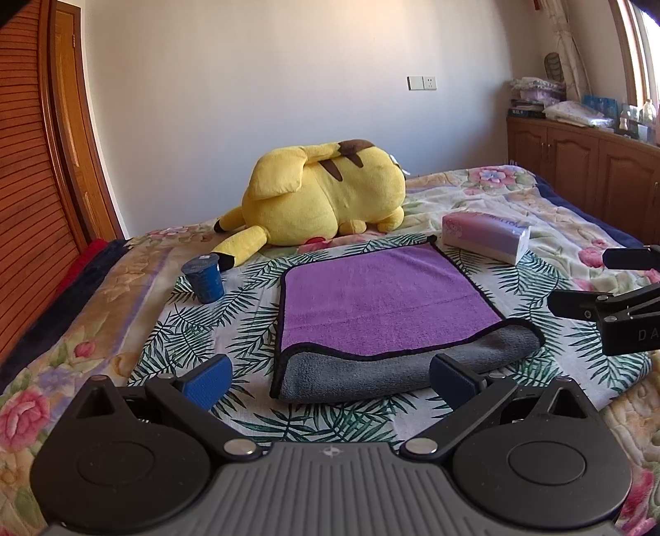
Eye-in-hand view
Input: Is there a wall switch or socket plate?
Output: Yes, on the back wall.
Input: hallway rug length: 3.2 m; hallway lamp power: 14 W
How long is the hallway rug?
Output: 3.2 m
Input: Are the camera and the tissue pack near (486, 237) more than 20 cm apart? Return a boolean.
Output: True
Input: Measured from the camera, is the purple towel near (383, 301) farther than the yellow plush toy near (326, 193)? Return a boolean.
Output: False
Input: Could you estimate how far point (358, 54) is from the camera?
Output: Its depth is about 130.2 cm.
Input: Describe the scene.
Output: A bed with floral bedding sits in a room with pale walls and wooden furniture. Various items are laid out on it, including a two-tone towel, a yellow plush toy, a small blue container and a soft pack. Black gripper parts are visible at the bottom and right edges.
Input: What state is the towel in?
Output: It is spread out with its near edge folded over, showing the grey underside.
